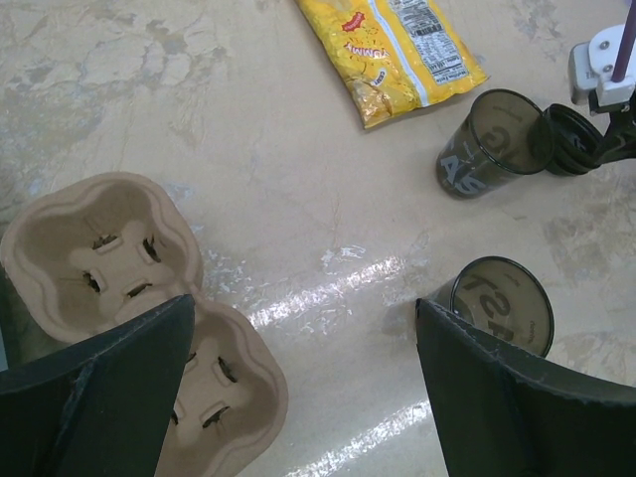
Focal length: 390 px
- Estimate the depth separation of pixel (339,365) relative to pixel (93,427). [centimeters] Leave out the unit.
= 26
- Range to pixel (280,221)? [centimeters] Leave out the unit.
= 37
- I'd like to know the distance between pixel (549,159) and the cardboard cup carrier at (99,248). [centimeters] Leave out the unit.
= 39
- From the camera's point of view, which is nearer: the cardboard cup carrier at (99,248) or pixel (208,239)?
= cardboard cup carrier at (99,248)
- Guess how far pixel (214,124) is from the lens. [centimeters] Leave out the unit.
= 38
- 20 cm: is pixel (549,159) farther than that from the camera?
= yep
